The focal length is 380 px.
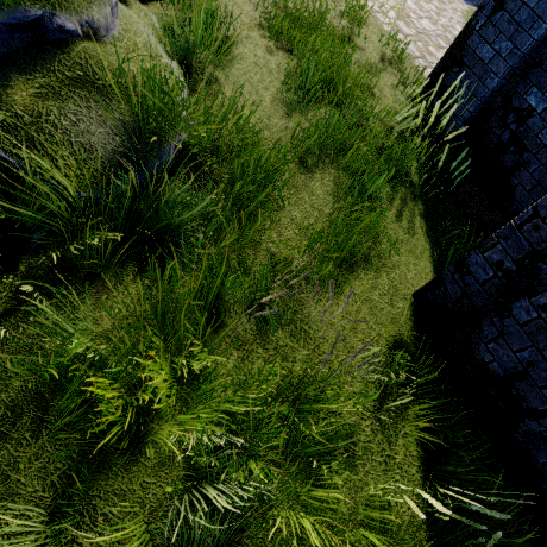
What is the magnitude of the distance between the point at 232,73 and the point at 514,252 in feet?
13.4

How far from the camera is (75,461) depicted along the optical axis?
2.40 metres

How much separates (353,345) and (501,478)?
1586 mm

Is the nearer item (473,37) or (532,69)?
(532,69)

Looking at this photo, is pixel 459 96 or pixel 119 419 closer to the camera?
pixel 119 419

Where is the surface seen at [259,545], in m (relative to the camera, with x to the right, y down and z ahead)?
(-0.08, 1.77, 2.44)

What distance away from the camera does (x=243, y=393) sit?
2900mm

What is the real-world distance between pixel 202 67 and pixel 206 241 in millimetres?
2683

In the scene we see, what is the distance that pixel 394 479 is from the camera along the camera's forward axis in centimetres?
280

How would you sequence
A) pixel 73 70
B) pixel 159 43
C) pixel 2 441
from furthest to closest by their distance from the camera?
1. pixel 159 43
2. pixel 73 70
3. pixel 2 441

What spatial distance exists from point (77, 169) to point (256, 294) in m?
1.73

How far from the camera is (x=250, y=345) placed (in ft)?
10.3

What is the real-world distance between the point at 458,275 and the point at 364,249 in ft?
3.53

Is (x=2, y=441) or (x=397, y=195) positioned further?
(x=397, y=195)

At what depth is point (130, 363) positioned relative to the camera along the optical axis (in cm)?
263

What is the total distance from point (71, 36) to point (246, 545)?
414 centimetres

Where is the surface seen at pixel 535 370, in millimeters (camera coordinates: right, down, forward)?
(2105, 777, 2914)

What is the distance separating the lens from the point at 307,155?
4.75 metres

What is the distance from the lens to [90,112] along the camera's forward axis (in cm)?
330

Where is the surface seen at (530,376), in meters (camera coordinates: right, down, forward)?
(2.10, 0.84, 2.96)

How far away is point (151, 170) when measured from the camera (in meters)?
3.37

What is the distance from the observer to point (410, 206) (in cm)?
497

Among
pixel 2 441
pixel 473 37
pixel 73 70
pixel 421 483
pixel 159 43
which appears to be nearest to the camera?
pixel 2 441
